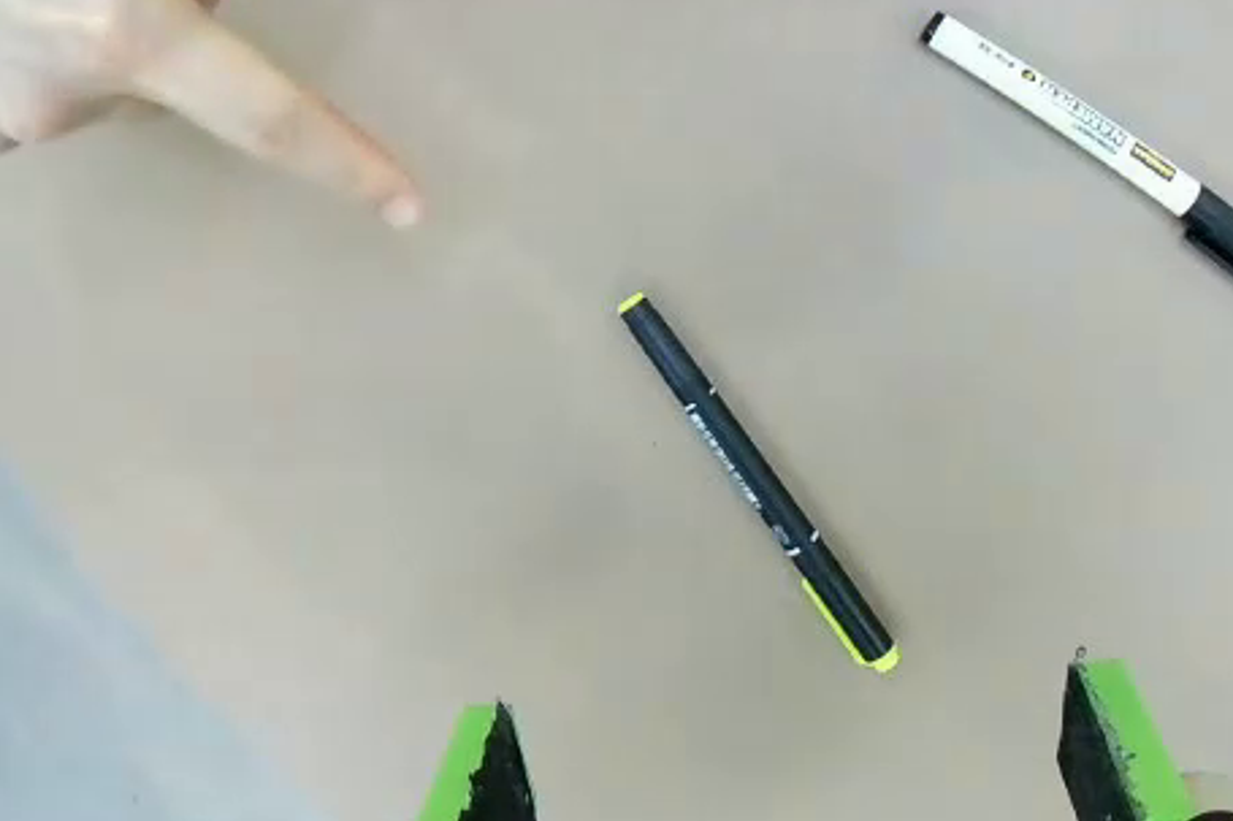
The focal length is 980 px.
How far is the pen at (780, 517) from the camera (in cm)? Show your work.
Real span ~ 13.4 cm
Endpoints: (629, 298), (886, 670)
Span in pixels = sqrt((886 - 629)**2 + (670 - 298)**2) = 452 px
Depth = focal length * real span / span in pixels = 980 * 13.4 / 452 = 29.1 cm
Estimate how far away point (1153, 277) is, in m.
0.262
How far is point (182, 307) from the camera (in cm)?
29.3
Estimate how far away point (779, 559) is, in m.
0.290
